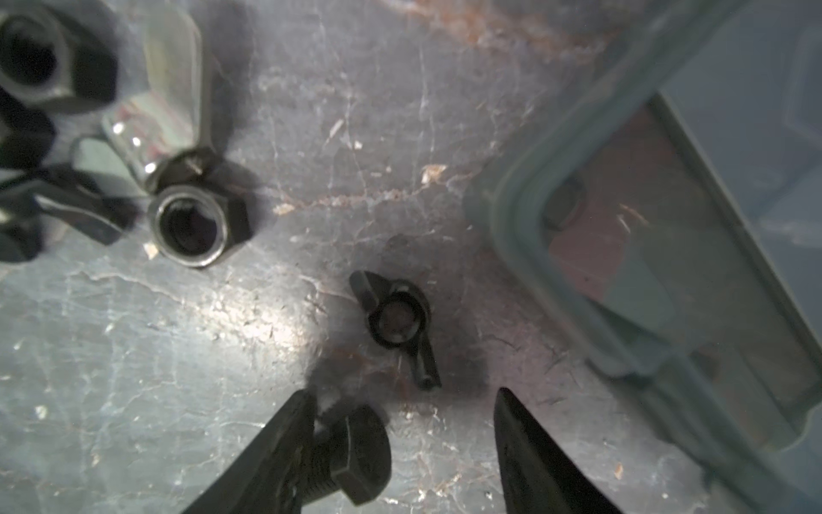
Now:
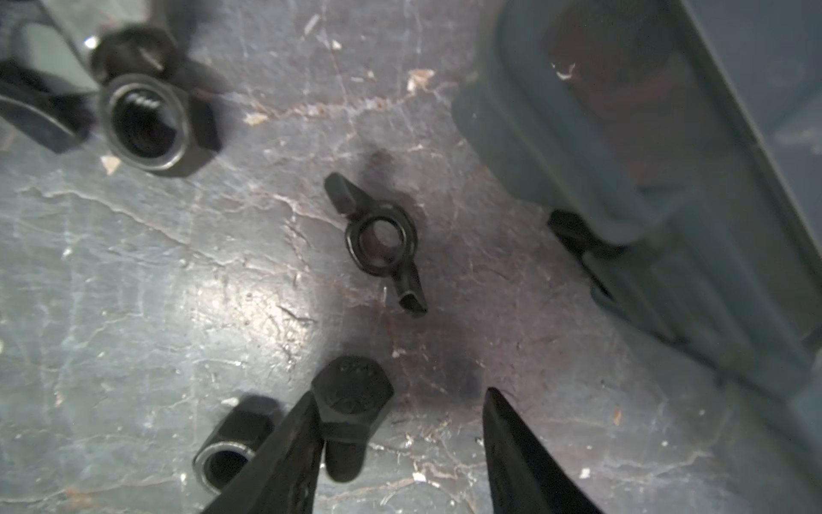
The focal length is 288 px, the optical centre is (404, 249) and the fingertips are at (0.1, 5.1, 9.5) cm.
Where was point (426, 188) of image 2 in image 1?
[438, 267]
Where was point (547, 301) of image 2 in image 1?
[551, 366]
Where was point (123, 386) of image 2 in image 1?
[155, 448]
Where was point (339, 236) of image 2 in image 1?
[357, 311]
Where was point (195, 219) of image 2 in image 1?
[227, 297]
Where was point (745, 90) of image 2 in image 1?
[731, 186]
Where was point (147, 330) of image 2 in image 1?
[180, 396]
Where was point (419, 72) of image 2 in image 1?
[433, 167]
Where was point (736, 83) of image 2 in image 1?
[722, 180]
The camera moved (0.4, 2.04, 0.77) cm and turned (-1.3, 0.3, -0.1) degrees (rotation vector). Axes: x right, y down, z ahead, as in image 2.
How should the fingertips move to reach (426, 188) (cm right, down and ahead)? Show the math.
Same point in image 1: (438, 267)
Lens distortion: small
With the camera's turn undone = (438, 267) rotated by (1.3, -0.3, 0.1) degrees = (436, 260)
Shift in y = 260 - 188 = 72 px
Pixels from centre = 260 - 249 = 11 px
Depth = (focal length · move down - pixels from centre · move ahead) / shift = (288 · 2.04 - 11 · 0.77) / 72 = (587.52 - 8.47) / 72 = 579.05 / 72 = 8.0 cm
Right of the camera = (x - centre x) · depth / focal length = (426 - 404) · 8.0 / 288 = 0.6 cm
Down from the camera = (y - centre y) · depth / focal length = (188 - 249) · 8.0 / 288 = -1.7 cm
Offset = (right, down, depth) - fingertips = (0.6, -1.7, 8.0) - (0.1, 5.1, 9.5) = (0.5, -6.8, -1.5) cm
Between the fingers? no
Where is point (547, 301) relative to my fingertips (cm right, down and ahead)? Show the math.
Same point in image 1: (551, 366)
Lens distortion: small
With the camera's turn undone = (551, 366) rotated by (1.3, -0.3, 0.1) degrees = (548, 358)
Shift in y = 358 - 301 = 57 px
Pixels from centre = 358 - 249 = 109 px
Depth = (focal length · move down - pixels from centre · move ahead) / shift = (288 · 2.04 - 109 · 0.77) / 57 = (587.52 - 83.93) / 57 = 503.59 / 57 = 8.8 cm
Right of the camera = (x - centre x) · depth / focal length = (547 - 404) · 8.8 / 288 = 4.4 cm
Down from the camera = (y - centre y) · depth / focal length = (301 - 249) · 8.8 / 288 = 1.6 cm
Offset = (right, down, depth) - fingertips = (4.4, 1.6, 8.8) - (0.1, 5.1, 9.5) = (4.3, -3.5, -0.7) cm
Between the fingers? no
